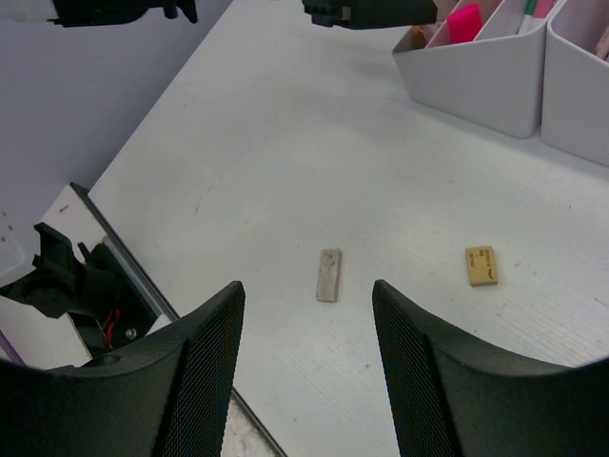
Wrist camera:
**Question:** State how much farther from the camera point [364, 162] is than point [398, 311].
**Answer:** Point [364, 162] is farther by 12.5 in.

**Question:** From this vantage point, how far off is point [174, 411]?
**Answer:** The camera is 2.9 in from point [174, 411].

**Question:** How far from the camera would you say point [522, 327] is?
**Answer:** 11.9 in, roughly.

**Question:** From the viewpoint of this shot, is point [575, 37] under 20 in away?
**Answer:** yes

**Question:** Give me the range from the camera to point [552, 415].
**Answer:** Somewhere near 1.8 in.

